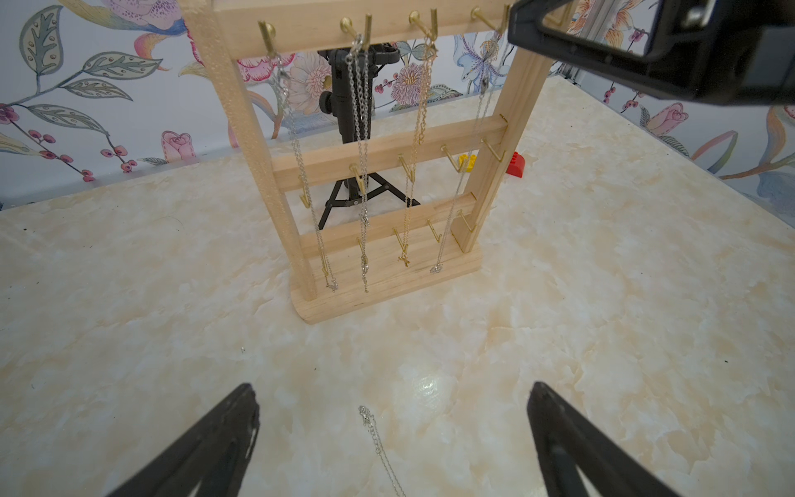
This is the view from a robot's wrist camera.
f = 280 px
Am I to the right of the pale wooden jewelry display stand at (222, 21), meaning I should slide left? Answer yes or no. yes
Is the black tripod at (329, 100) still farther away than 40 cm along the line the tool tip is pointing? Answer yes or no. no
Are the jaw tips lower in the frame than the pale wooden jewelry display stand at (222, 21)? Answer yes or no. yes
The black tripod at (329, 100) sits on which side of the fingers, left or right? left
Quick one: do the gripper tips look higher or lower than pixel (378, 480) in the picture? higher
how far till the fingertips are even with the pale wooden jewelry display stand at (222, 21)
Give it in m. 0.10 m
